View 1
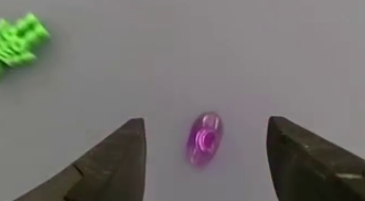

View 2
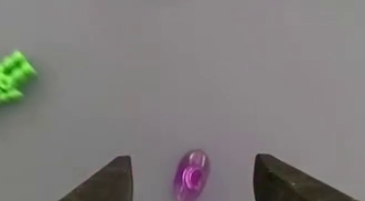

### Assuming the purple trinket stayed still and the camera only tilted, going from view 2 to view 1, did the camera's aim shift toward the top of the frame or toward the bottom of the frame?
Toward the bottom of the frame

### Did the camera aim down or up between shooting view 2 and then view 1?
Down

